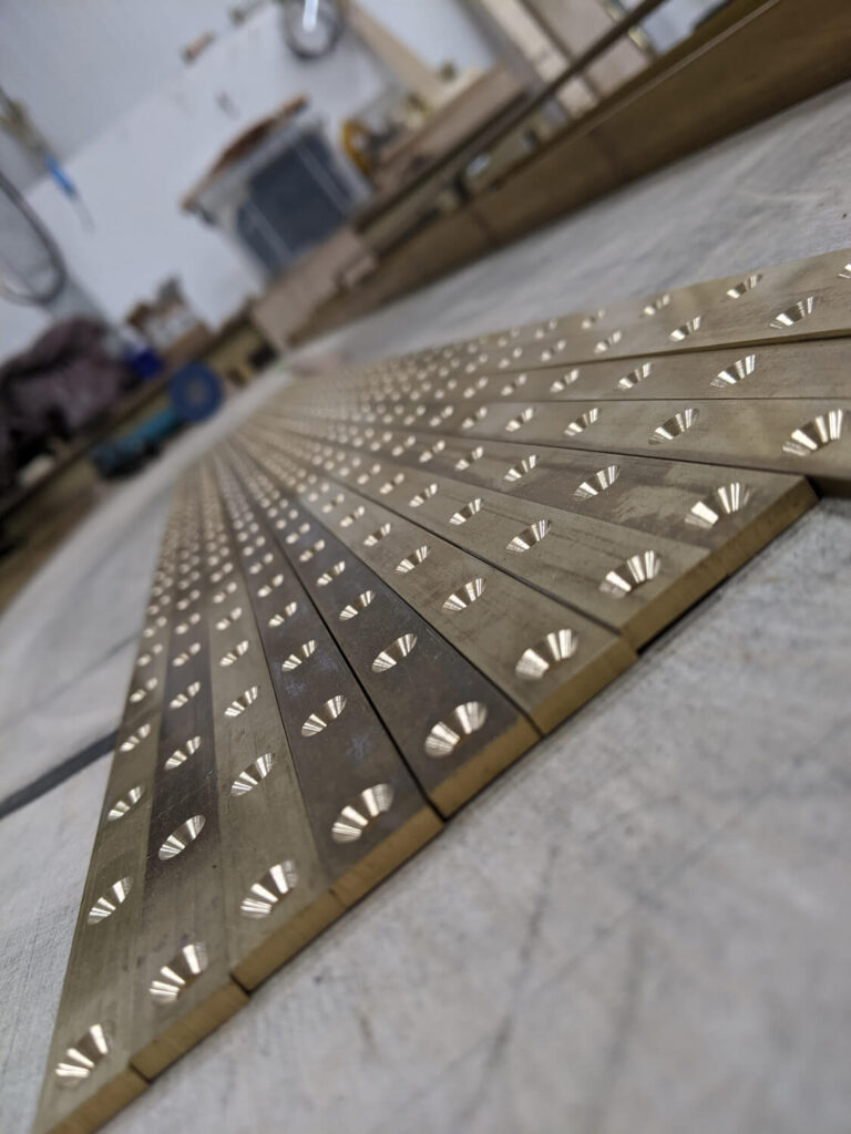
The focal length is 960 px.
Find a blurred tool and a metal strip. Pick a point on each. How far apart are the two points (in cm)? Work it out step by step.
Blurred tool: pixel (163, 423), depth: about 177.8 cm
Metal strip: pixel (185, 849), depth: about 39.0 cm
Offset across the image: about 54.4 cm
Depth offset = 177.8 - 39.0 = 138.8 cm
Total distance = sqrt(offset across the image^2 + depth offset^2) = sqrt(54.4^2 + 138.8^2) = 149.1 cm
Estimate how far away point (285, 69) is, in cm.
223.9
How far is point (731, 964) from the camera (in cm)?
31.4
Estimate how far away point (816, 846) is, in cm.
31.9
